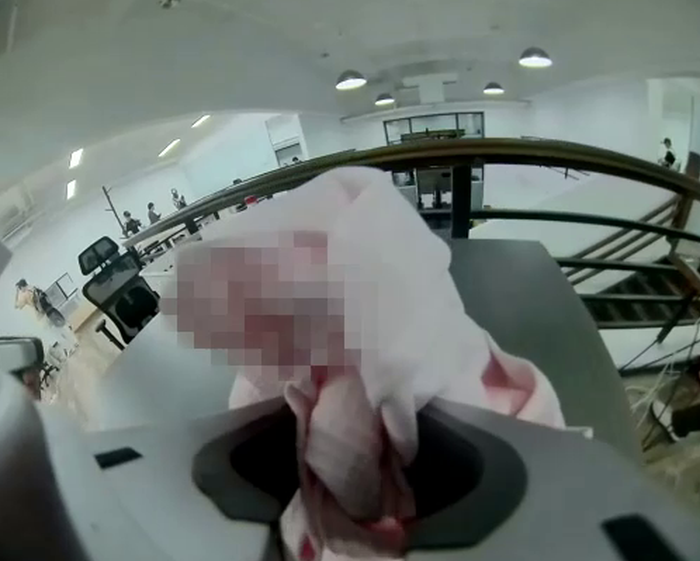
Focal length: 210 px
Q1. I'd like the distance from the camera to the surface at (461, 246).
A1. 21.3 in

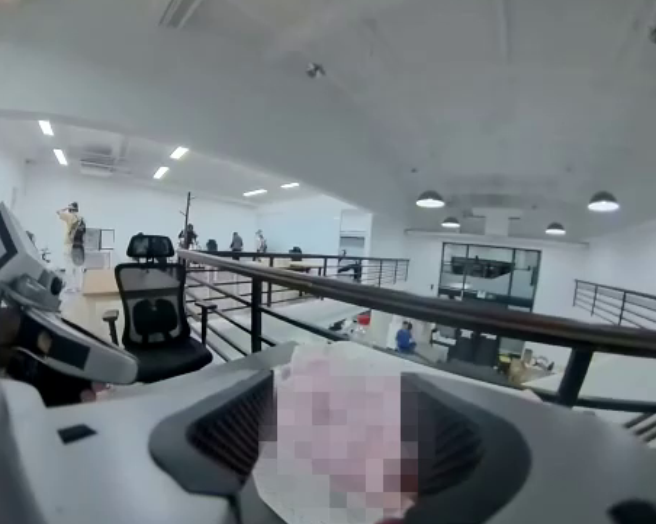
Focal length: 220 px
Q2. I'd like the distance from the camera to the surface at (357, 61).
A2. 87.0 in

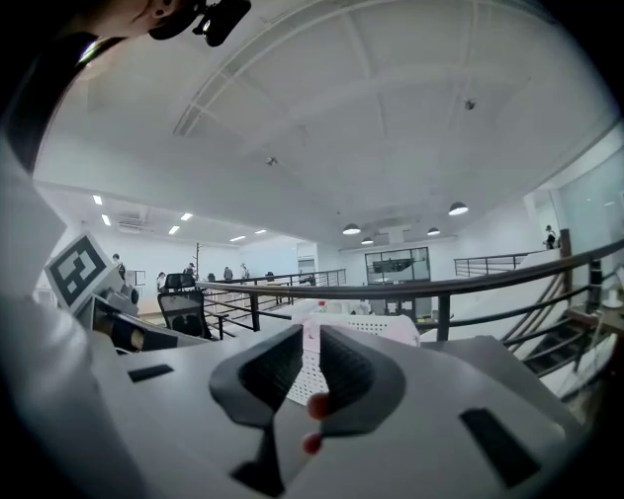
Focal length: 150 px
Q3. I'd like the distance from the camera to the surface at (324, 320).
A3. 21.5 in

